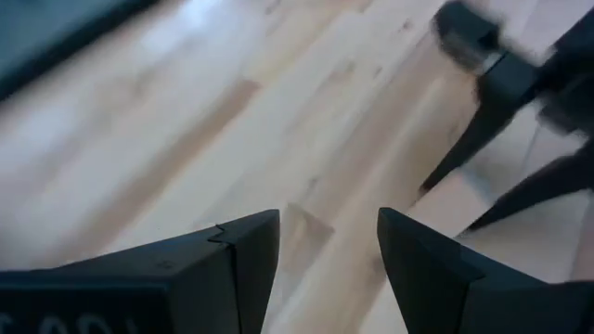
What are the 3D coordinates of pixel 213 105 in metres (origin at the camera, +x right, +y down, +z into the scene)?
(-0.085, -0.063, 0.292)

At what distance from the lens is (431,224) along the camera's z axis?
212mm

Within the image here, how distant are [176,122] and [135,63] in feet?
0.366

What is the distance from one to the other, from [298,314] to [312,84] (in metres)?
0.199

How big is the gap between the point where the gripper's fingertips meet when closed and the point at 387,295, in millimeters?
113

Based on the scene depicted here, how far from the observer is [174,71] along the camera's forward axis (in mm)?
322

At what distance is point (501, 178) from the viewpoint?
0.728 ft

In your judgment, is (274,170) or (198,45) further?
(198,45)

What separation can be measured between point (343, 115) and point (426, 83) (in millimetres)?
84

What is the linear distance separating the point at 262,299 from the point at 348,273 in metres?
0.134

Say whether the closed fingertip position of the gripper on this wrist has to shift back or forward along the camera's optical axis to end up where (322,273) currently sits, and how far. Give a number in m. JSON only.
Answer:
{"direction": "forward", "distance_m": 0.094}

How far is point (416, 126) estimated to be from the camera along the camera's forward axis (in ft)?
0.827

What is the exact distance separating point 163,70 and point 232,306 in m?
0.327

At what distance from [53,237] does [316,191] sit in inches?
8.38

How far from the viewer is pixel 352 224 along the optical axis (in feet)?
0.721

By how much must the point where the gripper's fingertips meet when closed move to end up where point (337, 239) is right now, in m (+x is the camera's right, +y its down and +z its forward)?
(0.016, 0.031, 0.105)

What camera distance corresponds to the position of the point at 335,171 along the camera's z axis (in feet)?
0.798

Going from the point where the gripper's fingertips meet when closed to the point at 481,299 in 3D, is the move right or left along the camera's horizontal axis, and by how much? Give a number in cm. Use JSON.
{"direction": "right", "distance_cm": 2.2}

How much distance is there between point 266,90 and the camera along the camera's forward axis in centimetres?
29.2

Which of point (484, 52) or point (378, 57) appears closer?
point (484, 52)

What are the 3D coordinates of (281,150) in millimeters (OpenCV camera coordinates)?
(-16, -17, 258)

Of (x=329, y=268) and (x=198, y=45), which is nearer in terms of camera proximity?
(x=329, y=268)

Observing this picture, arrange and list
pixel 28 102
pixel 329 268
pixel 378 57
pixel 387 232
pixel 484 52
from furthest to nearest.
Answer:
1. pixel 28 102
2. pixel 378 57
3. pixel 329 268
4. pixel 484 52
5. pixel 387 232

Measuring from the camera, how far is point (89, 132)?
0.961ft

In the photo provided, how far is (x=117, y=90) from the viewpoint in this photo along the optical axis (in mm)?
319

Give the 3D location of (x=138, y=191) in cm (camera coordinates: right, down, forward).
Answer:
(-13.6, 1.8, 25.3)

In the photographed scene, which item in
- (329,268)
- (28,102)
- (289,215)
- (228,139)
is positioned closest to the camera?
(329,268)
